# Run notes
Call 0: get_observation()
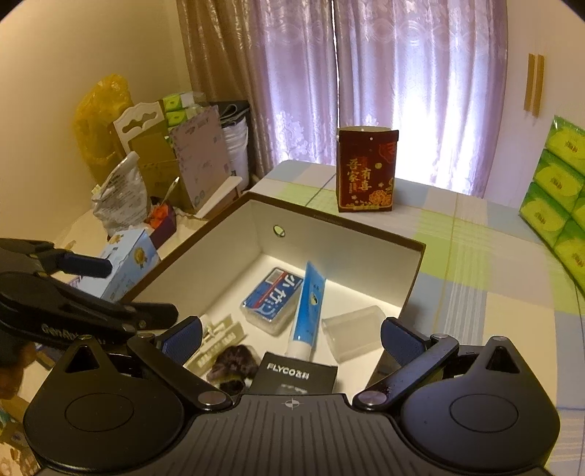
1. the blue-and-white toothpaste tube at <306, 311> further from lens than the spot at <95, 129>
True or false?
false
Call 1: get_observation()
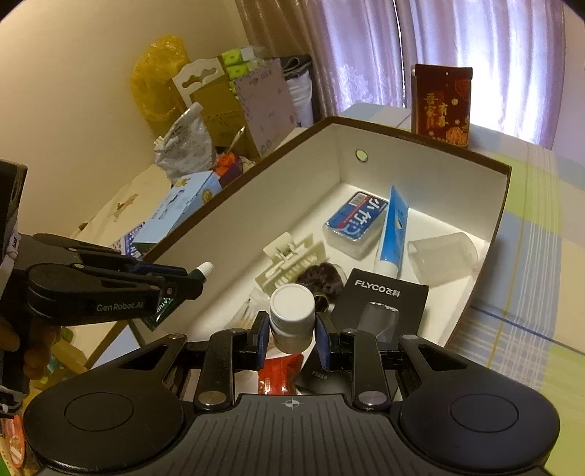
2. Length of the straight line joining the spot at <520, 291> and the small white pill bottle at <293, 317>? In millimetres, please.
approx. 290 mm
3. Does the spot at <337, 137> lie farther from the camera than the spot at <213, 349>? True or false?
true
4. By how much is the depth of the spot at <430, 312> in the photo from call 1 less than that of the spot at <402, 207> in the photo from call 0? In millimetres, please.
256 mm
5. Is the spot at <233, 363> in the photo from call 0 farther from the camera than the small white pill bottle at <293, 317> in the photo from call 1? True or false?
true
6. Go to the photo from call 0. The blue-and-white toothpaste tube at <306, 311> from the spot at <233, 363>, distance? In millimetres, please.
approx. 108 mm
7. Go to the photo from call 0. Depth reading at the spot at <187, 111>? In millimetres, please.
approx. 1129 mm
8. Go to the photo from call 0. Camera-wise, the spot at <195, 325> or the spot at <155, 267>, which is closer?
the spot at <195, 325>
